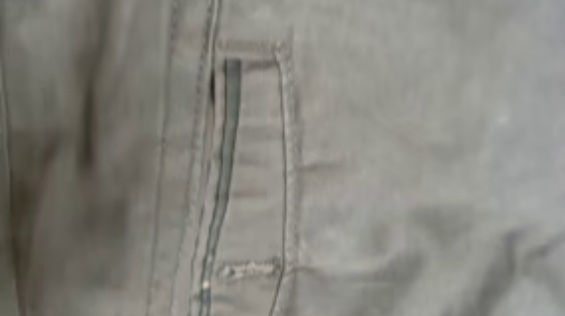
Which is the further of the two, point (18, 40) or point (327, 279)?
point (327, 279)

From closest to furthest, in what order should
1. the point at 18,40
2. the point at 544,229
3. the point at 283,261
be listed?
the point at 18,40
the point at 283,261
the point at 544,229

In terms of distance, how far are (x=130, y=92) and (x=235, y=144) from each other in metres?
0.034

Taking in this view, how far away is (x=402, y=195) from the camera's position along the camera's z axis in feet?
0.702

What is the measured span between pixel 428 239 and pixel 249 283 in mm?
62

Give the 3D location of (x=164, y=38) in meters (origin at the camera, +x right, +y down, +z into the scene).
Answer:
(-0.031, -0.031, 0.169)

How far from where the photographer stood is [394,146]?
0.207m

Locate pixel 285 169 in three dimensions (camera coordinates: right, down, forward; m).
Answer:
(0.000, 0.004, 0.195)

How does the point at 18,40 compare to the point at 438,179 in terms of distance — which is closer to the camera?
the point at 18,40

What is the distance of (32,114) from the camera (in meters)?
0.163

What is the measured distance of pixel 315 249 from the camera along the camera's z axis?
0.209 m

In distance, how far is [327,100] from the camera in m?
0.193

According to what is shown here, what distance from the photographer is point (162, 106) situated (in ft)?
0.570

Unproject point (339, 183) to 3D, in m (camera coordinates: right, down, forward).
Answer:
(0.016, 0.008, 0.204)

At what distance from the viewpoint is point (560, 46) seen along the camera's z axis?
21.3cm

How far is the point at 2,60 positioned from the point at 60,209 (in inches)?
1.68

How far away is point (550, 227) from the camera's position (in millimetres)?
238

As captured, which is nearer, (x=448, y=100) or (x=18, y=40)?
(x=18, y=40)

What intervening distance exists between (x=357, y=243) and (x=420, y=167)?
0.031m

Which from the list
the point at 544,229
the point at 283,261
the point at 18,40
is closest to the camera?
the point at 18,40

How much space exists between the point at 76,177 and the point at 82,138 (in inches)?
0.44

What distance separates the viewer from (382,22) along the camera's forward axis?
0.626 ft

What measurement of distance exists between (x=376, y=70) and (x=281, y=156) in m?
0.036
